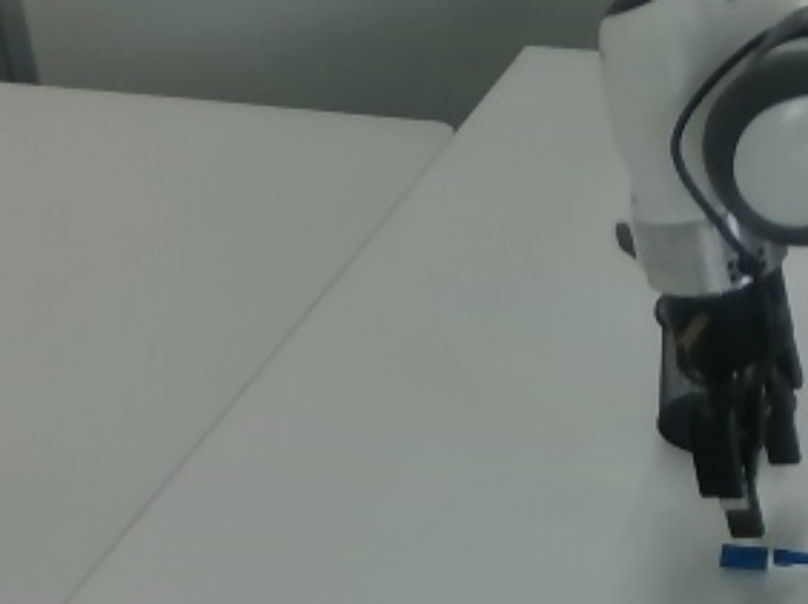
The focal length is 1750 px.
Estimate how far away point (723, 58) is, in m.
0.975
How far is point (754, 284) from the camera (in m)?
1.057
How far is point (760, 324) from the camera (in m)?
1.056
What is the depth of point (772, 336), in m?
1.062
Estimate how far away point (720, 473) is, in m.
1.096
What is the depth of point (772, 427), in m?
1.172
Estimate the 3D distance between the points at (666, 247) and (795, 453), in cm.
21.2
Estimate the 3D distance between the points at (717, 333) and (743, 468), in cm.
8.9
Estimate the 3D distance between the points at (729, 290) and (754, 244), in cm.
3.4
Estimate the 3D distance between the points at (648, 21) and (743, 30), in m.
0.054
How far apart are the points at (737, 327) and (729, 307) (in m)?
0.014
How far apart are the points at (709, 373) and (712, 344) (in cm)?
2.1
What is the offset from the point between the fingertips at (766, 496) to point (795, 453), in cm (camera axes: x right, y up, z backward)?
2.4, 2.9, -2.3
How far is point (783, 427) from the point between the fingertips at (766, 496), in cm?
5.1
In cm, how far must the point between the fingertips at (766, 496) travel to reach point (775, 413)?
5.8
